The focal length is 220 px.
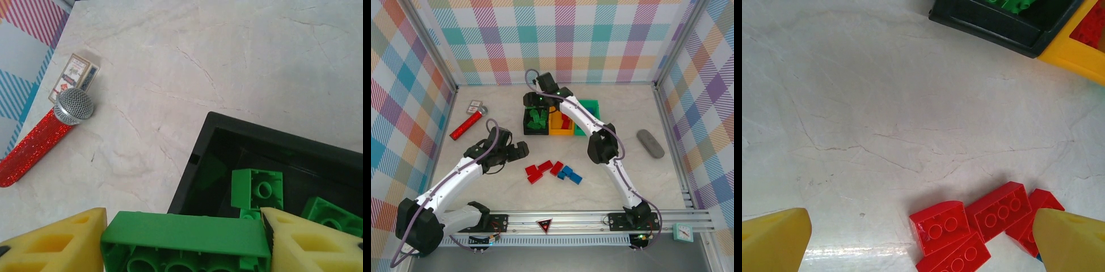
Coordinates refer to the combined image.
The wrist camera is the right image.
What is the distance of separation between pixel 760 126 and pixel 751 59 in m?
0.051

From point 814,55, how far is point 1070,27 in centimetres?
22.9

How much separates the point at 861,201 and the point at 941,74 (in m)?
0.142

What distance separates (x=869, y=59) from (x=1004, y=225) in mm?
203

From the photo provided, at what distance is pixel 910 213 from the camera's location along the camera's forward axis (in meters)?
0.208

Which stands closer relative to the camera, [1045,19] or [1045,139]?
[1045,19]

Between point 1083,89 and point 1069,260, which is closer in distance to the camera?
point 1069,260

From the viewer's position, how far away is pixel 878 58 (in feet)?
0.660

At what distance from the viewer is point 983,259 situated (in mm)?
208

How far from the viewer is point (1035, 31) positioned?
0.675 feet

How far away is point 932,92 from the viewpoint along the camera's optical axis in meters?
0.218

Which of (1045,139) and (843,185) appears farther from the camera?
(1045,139)

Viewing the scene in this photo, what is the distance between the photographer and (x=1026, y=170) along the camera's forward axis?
0.255m

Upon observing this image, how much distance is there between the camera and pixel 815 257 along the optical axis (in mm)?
181

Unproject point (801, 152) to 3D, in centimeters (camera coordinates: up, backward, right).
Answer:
(-1.2, -17.9, -9.6)

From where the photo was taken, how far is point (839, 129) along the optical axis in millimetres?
189

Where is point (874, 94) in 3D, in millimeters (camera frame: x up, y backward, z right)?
(37, -199, -41)
